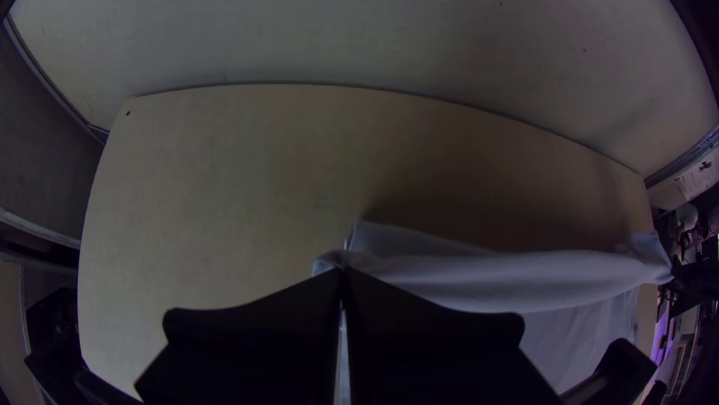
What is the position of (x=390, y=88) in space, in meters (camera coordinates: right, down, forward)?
(0.058, -0.144, 0.294)

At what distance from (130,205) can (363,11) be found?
0.305 meters

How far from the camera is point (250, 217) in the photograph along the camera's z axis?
217 millimetres

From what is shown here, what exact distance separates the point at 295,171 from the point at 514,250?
0.816 ft

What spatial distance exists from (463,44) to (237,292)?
33.1 centimetres

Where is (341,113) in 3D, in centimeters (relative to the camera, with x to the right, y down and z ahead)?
(-0.2, -9.7, 26.1)

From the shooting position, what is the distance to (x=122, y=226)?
19.8 centimetres

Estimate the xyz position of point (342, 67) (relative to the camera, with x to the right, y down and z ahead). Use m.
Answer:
(-0.001, -0.157, 0.264)

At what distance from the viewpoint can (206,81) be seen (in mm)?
265

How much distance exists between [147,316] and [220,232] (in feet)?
0.382

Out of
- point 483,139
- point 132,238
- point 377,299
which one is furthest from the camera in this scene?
point 483,139

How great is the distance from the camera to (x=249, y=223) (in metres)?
0.215

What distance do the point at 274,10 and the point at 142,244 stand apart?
10.24 inches

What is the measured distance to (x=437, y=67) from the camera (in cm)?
25.5

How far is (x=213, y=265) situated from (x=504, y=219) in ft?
0.990

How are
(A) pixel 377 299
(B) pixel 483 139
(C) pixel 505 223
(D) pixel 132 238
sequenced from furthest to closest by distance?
1. (B) pixel 483 139
2. (C) pixel 505 223
3. (D) pixel 132 238
4. (A) pixel 377 299

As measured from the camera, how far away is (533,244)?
0.248 m

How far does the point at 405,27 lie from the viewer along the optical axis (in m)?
0.208

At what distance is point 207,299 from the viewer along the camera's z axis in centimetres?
19.0

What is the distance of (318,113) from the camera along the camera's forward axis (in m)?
0.257

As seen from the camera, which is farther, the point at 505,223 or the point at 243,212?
the point at 505,223

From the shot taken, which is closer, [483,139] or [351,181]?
[351,181]
